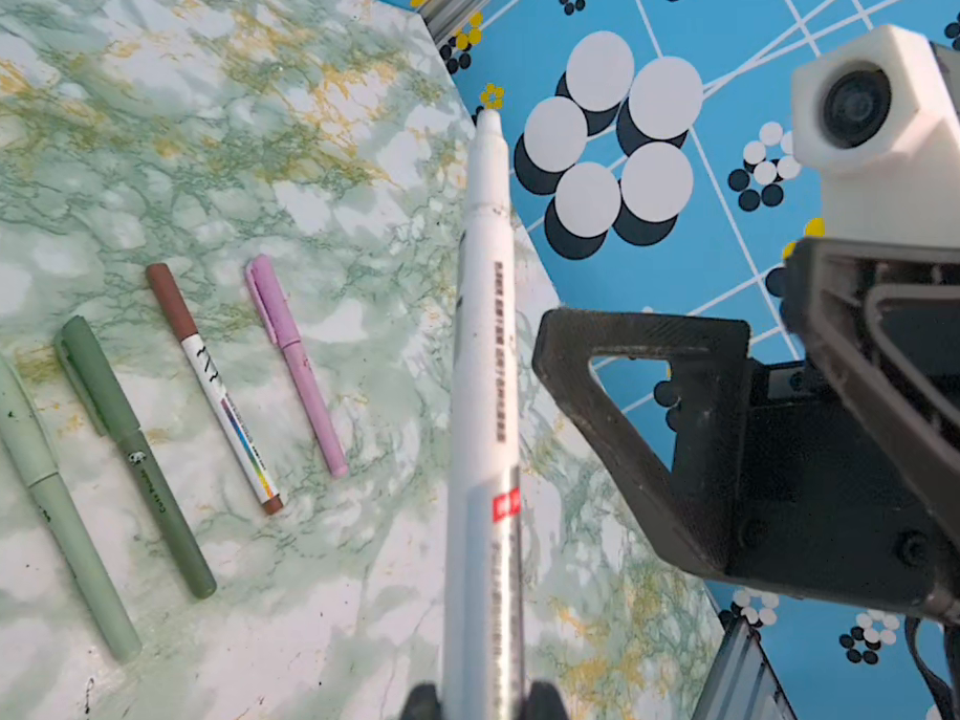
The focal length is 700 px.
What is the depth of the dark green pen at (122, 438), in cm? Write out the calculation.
Real span ≈ 13.7 cm
Opposite edges: (66, 322), (201, 599)
Span in the image = √((201 - 66)² + (599 - 322)²) = 308 px
Depth = focal length × real span / span in the image = 700 × 13.7 / 308 = 31.1 cm
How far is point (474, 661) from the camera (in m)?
0.086
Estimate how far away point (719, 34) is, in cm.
70.2
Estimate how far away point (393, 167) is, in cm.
61.9
